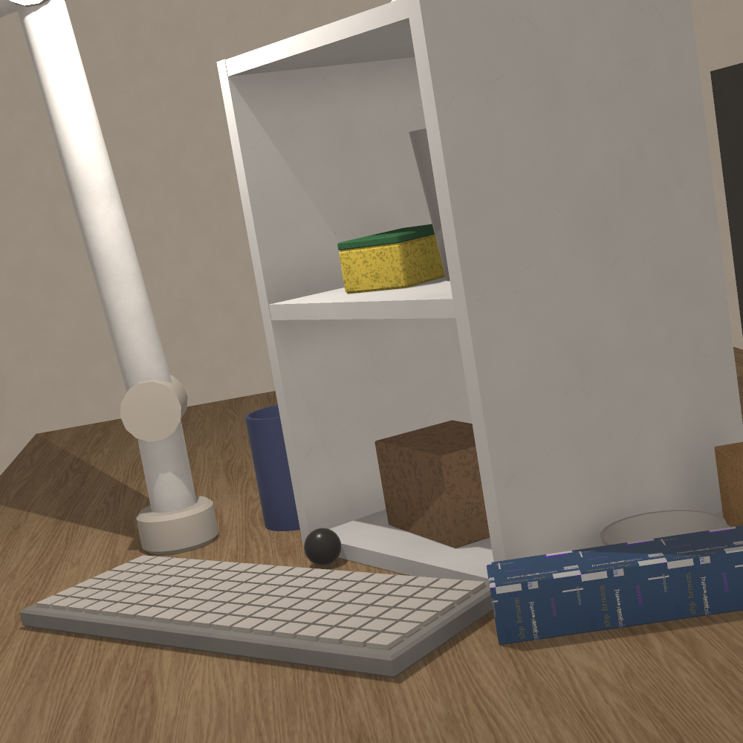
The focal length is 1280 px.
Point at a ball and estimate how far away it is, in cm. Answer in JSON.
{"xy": [322, 546], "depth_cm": 100.0}
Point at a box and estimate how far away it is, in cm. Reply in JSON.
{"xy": [434, 484], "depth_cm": 96.3}
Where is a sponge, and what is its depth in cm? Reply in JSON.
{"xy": [391, 260], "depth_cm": 97.2}
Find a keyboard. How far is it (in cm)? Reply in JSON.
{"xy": [270, 611], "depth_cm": 87.0}
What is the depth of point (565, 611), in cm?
78.5
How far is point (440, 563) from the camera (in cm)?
92.7
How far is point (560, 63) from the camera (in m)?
0.87
